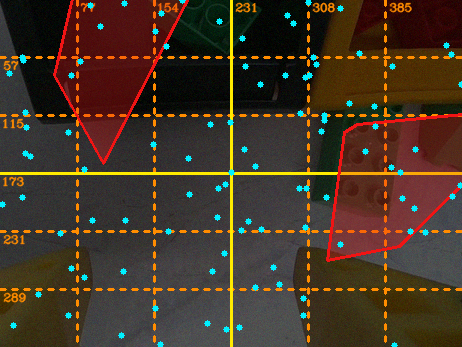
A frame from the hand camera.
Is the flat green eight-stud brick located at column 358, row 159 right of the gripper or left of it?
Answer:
right
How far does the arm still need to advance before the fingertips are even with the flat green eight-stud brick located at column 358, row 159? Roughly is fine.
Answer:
about 3 inches
